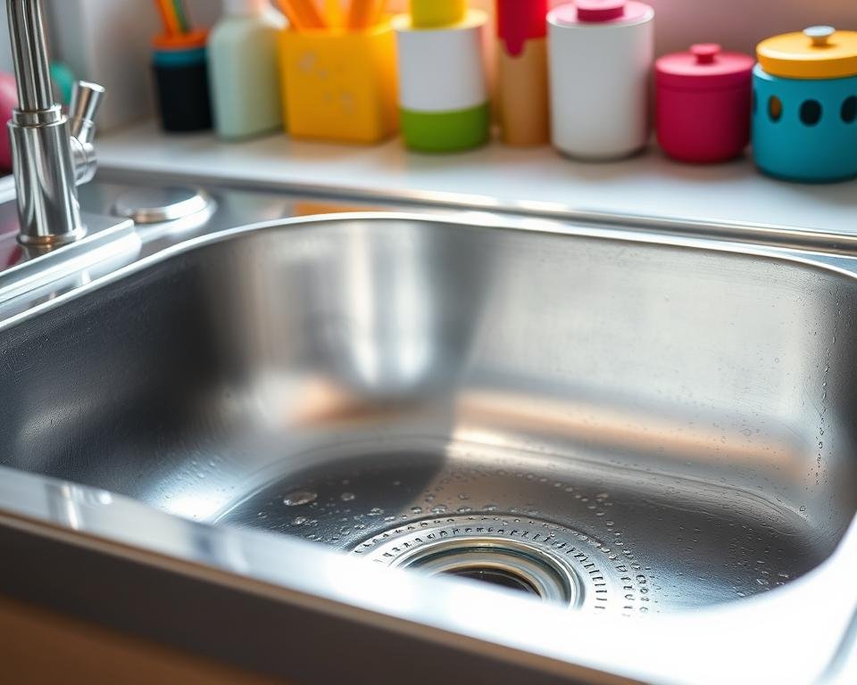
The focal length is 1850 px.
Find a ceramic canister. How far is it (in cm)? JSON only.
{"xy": [443, 85], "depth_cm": 154.8}
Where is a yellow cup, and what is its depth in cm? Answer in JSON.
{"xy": [339, 84], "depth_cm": 161.6}
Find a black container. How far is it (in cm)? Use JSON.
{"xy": [182, 89], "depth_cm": 168.1}
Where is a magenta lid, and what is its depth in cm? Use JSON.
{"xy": [704, 68], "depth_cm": 147.4}
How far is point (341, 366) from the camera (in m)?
1.500
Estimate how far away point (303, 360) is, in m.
1.499
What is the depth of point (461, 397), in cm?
147.3
